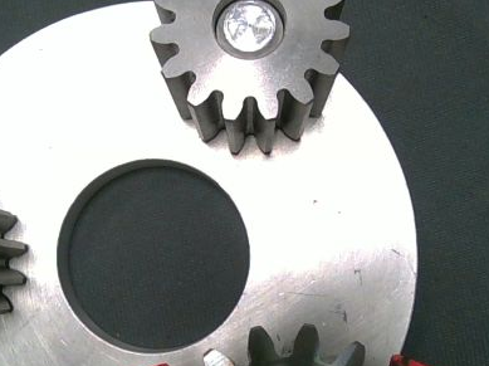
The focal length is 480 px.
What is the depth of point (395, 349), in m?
0.130
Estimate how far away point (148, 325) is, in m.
0.136
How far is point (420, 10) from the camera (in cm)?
14.3
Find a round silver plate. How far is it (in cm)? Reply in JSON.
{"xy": [73, 106], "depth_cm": 13.2}
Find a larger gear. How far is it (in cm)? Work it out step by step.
Position in the image: (249, 43)
Edges: (159, 55), (341, 55)
Span in the image = 341 - 159 = 182 px
True span ≈ 4.2 cm
Depth = focal length · true span / span in the image = 480 · 4.2 / 182 = 11.1 cm
